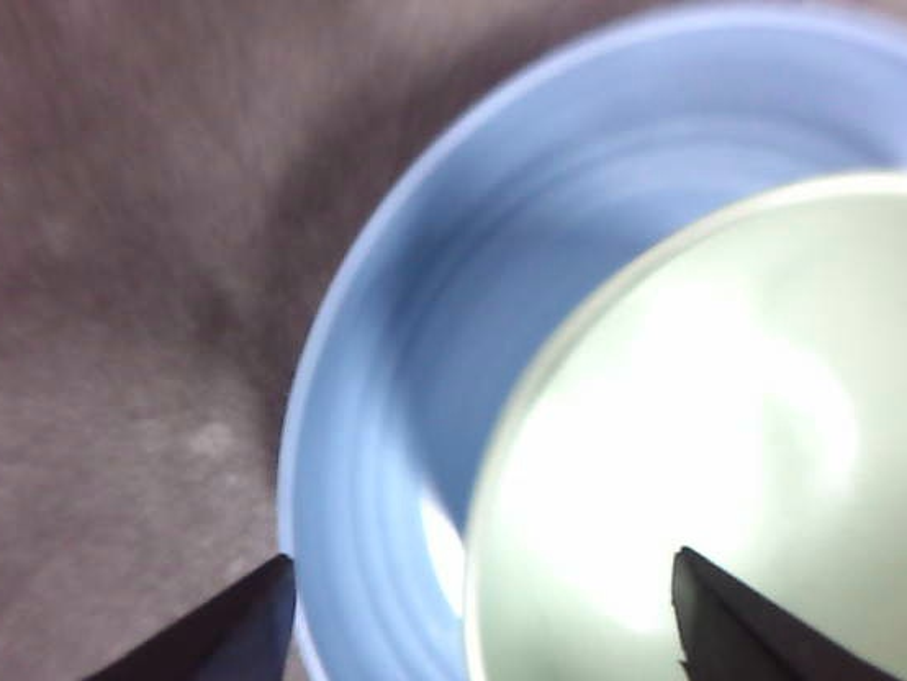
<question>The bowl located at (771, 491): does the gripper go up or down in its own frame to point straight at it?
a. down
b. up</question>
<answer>a.</answer>
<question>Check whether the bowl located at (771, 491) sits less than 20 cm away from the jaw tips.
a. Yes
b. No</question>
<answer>a.</answer>
